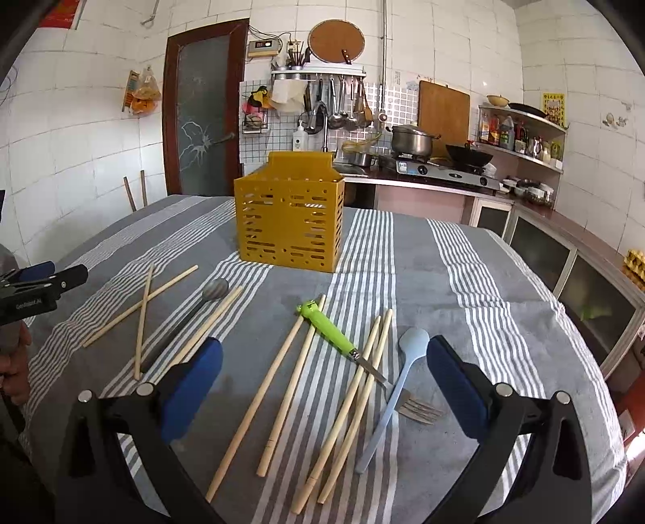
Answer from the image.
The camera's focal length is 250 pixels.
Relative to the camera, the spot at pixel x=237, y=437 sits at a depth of 14.3 cm.
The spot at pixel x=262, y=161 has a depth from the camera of 155.6 cm.
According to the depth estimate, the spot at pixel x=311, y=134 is 141.7 cm from the camera.
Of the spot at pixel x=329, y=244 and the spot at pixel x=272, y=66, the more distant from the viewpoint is the spot at pixel x=272, y=66.
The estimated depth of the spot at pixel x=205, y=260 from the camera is 37.4 cm.
